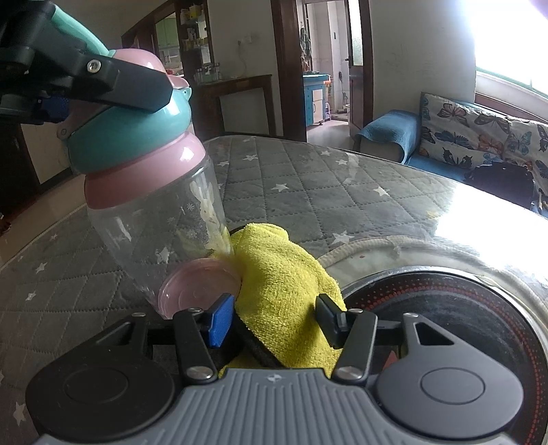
**Which sits closer to the camera, the surface at column 388, row 157 or the surface at column 272, row 121, in this frame? Use a full sentence.**
In this photo, of the surface at column 388, row 157 and the surface at column 272, row 121, the one closer to the camera is the surface at column 388, row 157.

**Which sits closer to the camera, the surface at column 299, row 102 or the surface at column 273, row 49, in this frame? Use a full sentence.**
In this photo, of the surface at column 299, row 102 and the surface at column 273, row 49, the one closer to the camera is the surface at column 273, row 49.

**Which sits closer to the camera, the surface at column 237, row 75 or the surface at column 459, row 373, in this frame? Use a full sentence.**
In this photo, of the surface at column 237, row 75 and the surface at column 459, row 373, the one closer to the camera is the surface at column 459, row 373.

**Checking: how far is the surface at column 203, row 35 from my camera right now? Use a full sentence.**
The camera is separated from the surface at column 203, row 35 by 242 cm.

**So how far is the surface at column 237, row 75 from the surface at column 388, row 157? Use a full sentence.**
The straight-line distance between the surface at column 237, row 75 and the surface at column 388, row 157 is 205 cm.

